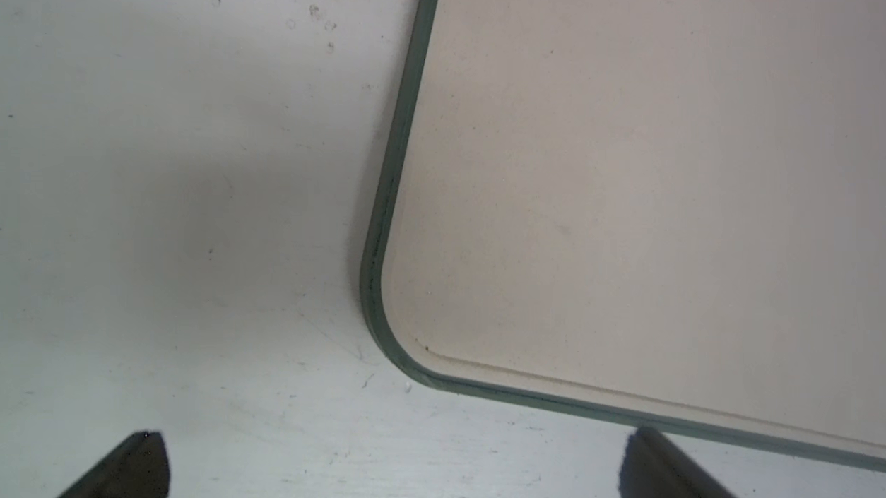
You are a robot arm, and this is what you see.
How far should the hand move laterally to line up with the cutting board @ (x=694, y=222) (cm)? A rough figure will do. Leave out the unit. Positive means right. 14
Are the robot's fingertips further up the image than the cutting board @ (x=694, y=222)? no
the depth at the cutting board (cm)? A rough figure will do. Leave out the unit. 22
